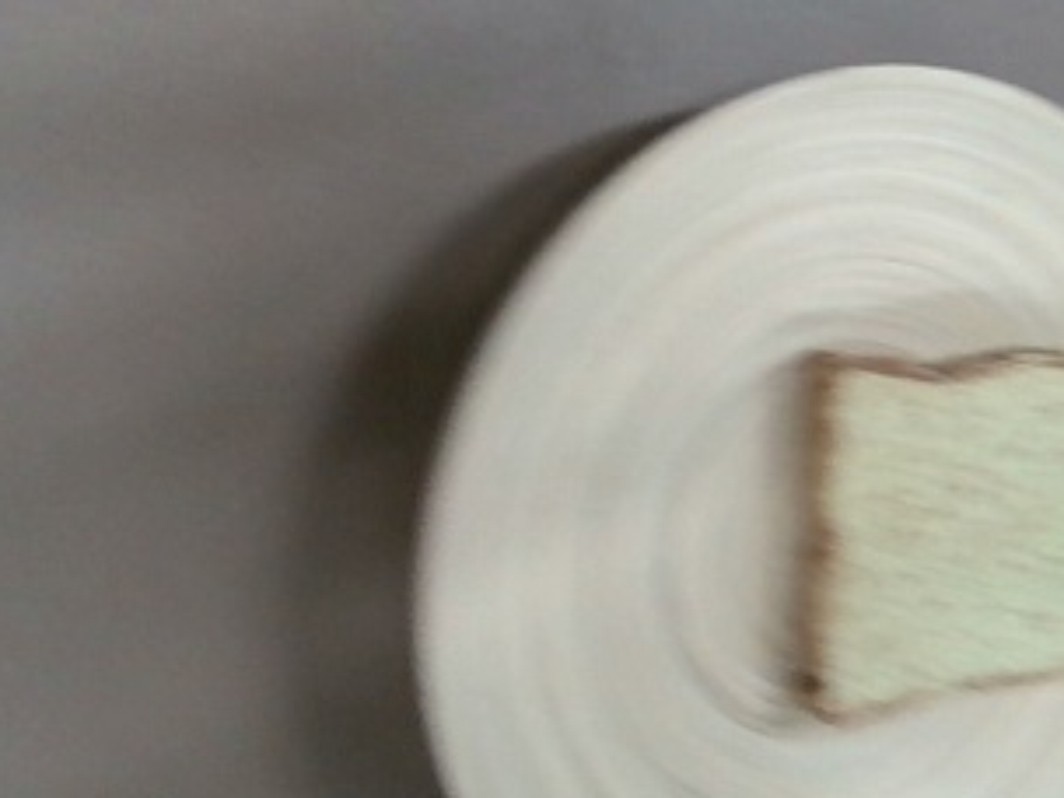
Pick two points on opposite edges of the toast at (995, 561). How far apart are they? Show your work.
True span ≈ 11.2 cm
Opposite edges: (995, 351), (995, 687)
Apparent span = 687 - 351 = 336 px
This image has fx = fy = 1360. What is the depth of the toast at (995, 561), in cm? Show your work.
Depth = focal length * true span / apparent span = 1360 * 11.2 / 336 = 45.3 cm
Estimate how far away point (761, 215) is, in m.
0.397
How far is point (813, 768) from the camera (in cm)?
44.6
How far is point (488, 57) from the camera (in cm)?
38.2
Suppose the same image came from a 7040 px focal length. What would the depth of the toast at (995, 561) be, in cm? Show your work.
Depth = focal length * true span / apparent span = 7040 * 11.2 / 336 = 234.7 cm
